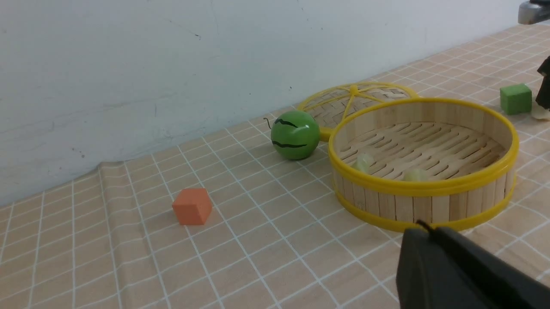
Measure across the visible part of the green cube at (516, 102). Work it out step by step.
True size ≈ 4.5 cm
Opposite edges: (513, 85), (518, 113)
Size in the image = √((518 − 513)² + (113 − 85)²) = 28 px
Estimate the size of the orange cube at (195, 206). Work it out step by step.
True size ≈ 5.1 cm
Opposite edges: (172, 206), (211, 206)
Size in the image = 211 − 172 = 39 px
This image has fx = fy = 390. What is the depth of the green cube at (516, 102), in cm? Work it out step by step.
Distance from the camera = focal length × true size ÷ size in the image = 390 × 4.5 ÷ 28 = 62.7 cm
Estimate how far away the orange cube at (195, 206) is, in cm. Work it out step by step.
Distance from the camera = focal length × true size ÷ size in the image = 390 × 5.1 ÷ 39 = 51.0 cm
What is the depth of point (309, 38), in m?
0.766
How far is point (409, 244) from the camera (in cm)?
10.8
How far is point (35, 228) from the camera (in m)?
0.579
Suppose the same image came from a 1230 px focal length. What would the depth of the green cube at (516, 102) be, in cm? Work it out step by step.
Distance from the camera = focal length × true size ÷ size in the image = 1230 × 4.5 ÷ 28 = 197.7 cm
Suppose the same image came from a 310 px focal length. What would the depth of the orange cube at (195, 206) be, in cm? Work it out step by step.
Distance from the camera = focal length × true size ÷ size in the image = 310 × 5.1 ÷ 39 = 40.5 cm
